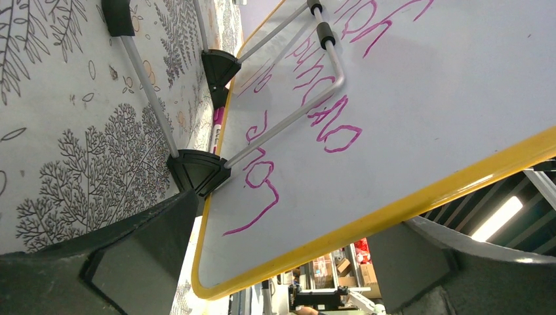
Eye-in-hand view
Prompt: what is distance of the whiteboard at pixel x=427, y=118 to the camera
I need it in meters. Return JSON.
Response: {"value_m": 0.119}

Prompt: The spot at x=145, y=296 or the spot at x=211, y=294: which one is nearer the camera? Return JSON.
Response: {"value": "spot at x=145, y=296"}

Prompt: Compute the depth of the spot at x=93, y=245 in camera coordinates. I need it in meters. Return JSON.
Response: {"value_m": 0.075}

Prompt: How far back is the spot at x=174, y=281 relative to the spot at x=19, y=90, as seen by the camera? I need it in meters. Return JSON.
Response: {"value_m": 0.037}

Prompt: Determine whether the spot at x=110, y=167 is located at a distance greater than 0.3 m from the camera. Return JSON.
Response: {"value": false}

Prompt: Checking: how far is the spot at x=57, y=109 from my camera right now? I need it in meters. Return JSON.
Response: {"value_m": 0.095}

